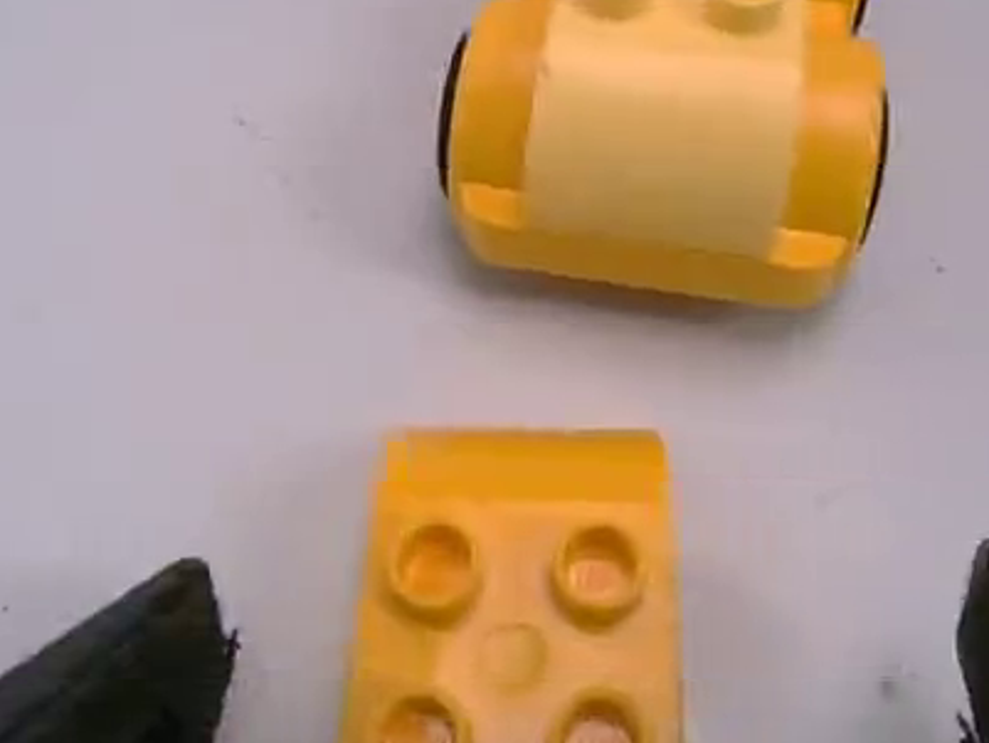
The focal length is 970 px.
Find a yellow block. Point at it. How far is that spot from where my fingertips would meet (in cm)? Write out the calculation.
Where the fingertips would meet: pixel (590, 603), depth ≈ 9.5 cm
Yellow block: pixel (511, 699), depth ≈ 9.1 cm
Forward = object depth - fingertip depth = 9.1 - 9.5 = -0.4 cm
Right of the fingertips ≈ -0.8 cm
Down from the fingertips ≈ 0.8 cm
Straight-line distance = √(forward² + right² + down²) = √((-0.4)² + (-0.8)² + 0.8²) = 1.2 cm
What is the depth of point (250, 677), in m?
0.111
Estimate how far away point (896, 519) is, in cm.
12.5
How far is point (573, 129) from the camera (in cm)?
11.9
